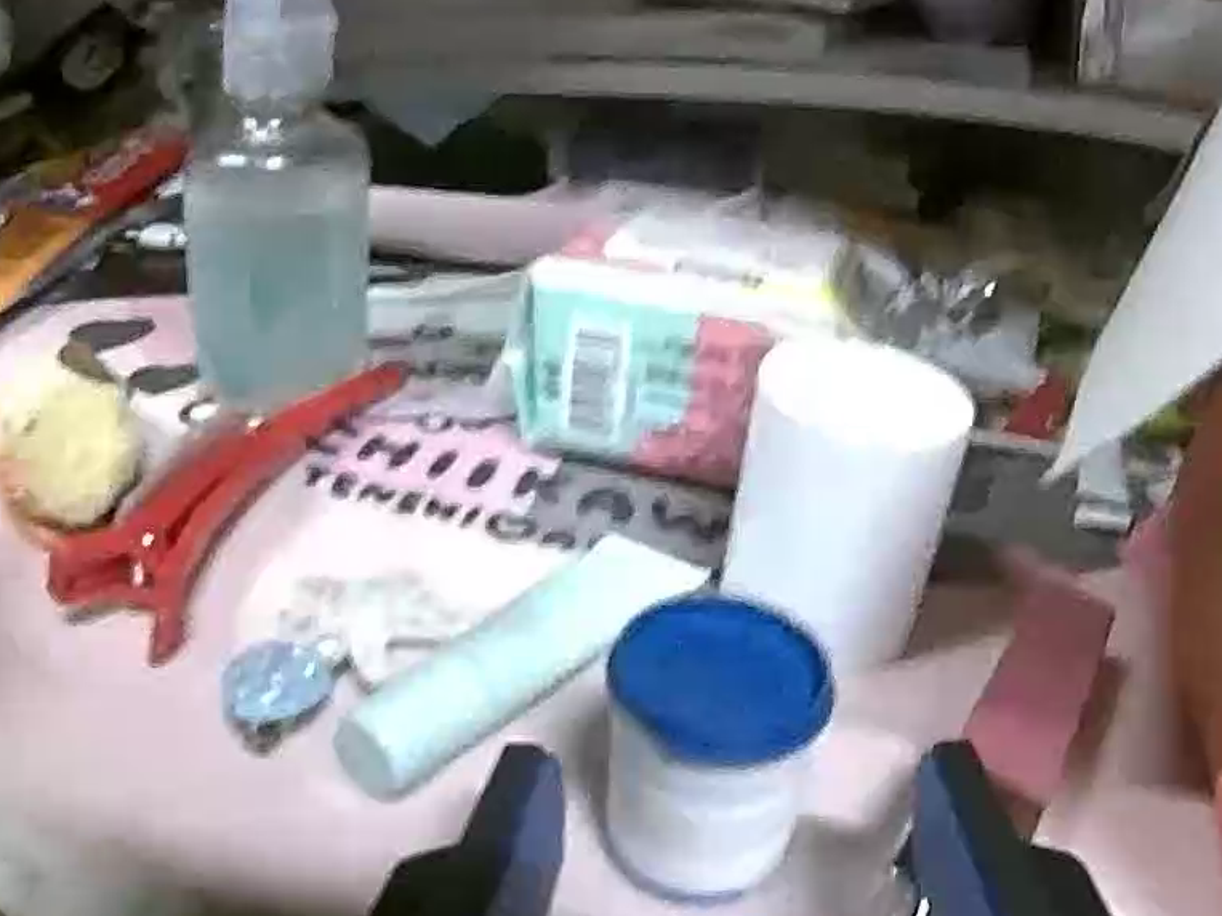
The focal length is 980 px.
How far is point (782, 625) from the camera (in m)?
0.139
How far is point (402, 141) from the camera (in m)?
0.320
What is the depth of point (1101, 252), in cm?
36.2
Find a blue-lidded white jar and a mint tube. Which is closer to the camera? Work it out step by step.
Blue-lidded white jar: pixel (711, 758), depth ≈ 11.9 cm
Mint tube: pixel (519, 662), depth ≈ 16.1 cm
Comparison: 11.9 < 16.1
Closer: blue-lidded white jar
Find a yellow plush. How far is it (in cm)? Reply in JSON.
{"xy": [61, 437], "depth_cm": 16.6}
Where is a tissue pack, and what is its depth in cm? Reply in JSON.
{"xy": [663, 357], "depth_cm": 21.4}
